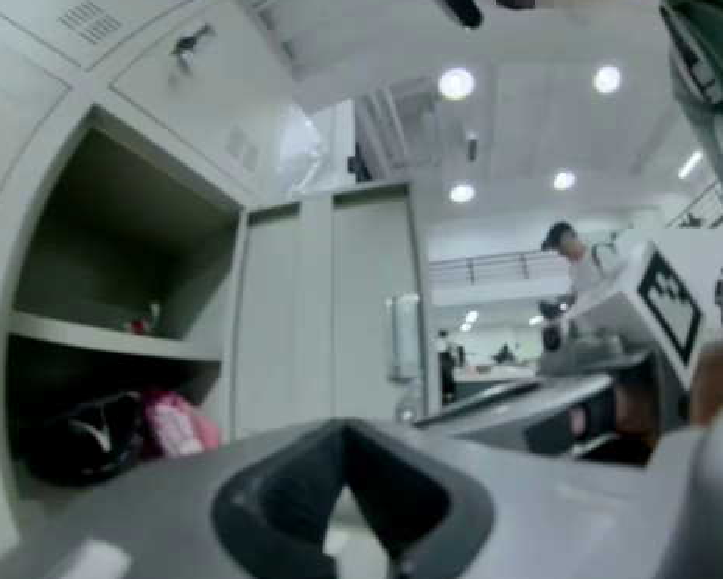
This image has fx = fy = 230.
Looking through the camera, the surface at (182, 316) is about 0.395 m away.
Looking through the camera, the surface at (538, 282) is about 5.793 m away.
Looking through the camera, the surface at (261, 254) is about 0.320 m away.
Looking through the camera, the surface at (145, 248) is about 0.421 m away.
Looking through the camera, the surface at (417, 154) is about 5.020 m away.
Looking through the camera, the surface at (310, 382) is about 0.246 m away.
